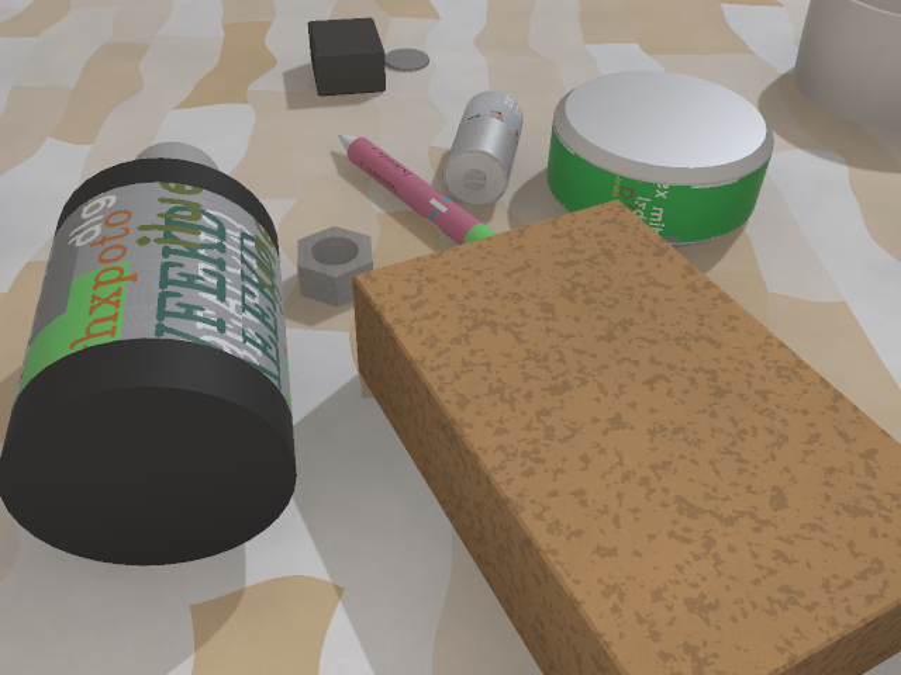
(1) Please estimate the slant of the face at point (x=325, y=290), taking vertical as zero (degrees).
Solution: 0
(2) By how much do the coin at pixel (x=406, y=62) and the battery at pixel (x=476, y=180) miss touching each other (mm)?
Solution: 73
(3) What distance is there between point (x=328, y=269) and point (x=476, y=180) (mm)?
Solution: 78
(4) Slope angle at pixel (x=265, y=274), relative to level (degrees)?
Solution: 64
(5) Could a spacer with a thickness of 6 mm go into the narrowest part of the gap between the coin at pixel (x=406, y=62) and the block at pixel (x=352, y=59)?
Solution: no
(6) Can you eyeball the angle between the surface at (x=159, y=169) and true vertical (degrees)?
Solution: 84
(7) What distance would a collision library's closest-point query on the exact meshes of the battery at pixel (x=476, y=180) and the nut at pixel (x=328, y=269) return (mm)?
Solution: 50
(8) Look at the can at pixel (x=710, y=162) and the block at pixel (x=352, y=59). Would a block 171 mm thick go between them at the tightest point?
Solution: no
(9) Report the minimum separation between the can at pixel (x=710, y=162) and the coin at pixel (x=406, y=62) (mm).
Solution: 103
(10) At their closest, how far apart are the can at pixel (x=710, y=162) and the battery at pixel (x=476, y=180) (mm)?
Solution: 14
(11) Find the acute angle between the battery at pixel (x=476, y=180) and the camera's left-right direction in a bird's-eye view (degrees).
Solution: 79
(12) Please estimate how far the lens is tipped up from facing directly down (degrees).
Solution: 47
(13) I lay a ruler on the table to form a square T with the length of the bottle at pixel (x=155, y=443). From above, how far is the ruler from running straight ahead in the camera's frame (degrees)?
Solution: 79
